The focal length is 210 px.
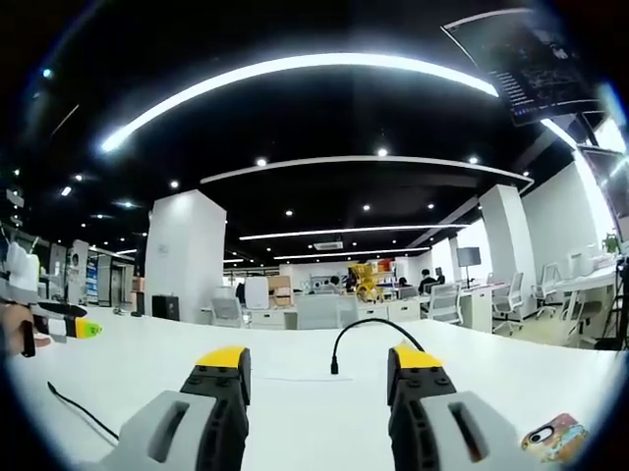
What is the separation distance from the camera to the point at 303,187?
3445mm

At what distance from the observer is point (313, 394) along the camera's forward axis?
0.977 feet

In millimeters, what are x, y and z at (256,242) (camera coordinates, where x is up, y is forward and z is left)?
(182, 5287, 1608)

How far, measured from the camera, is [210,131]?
2.183 m

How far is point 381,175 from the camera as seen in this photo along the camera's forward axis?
318.7 centimetres

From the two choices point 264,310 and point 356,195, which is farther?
point 356,195

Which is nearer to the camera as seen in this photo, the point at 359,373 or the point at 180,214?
the point at 359,373

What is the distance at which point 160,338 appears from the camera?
0.581 m

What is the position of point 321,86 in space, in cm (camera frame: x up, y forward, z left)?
(174.5, 171.6, -4.7)

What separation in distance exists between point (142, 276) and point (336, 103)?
12.550 feet

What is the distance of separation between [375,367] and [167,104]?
7.407 feet

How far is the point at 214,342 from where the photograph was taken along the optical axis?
2.119ft

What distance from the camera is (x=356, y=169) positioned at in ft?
10.218

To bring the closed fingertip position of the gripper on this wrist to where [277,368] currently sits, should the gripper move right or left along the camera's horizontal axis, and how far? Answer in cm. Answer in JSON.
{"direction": "left", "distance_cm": 10.7}

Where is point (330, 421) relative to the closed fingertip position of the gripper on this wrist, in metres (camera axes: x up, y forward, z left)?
(-0.178, 0.083, -0.007)

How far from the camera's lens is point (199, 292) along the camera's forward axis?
2661 mm

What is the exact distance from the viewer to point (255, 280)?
7.930ft

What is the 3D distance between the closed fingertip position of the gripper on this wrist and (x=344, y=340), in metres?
0.670

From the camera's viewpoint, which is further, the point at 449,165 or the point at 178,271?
the point at 449,165

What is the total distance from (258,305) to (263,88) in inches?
98.80

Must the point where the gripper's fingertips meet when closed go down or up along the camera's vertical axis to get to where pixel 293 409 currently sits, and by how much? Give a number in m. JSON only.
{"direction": "down", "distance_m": 0.188}

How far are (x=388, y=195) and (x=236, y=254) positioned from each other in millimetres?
4023

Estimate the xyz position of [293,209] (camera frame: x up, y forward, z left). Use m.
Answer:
(0.898, 4.547, 0.535)

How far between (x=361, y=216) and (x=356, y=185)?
154.7 cm

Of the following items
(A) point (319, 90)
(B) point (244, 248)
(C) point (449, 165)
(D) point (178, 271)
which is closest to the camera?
(A) point (319, 90)

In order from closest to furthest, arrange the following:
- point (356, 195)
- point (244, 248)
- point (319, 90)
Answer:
point (319, 90)
point (356, 195)
point (244, 248)

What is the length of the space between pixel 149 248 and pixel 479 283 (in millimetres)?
6067
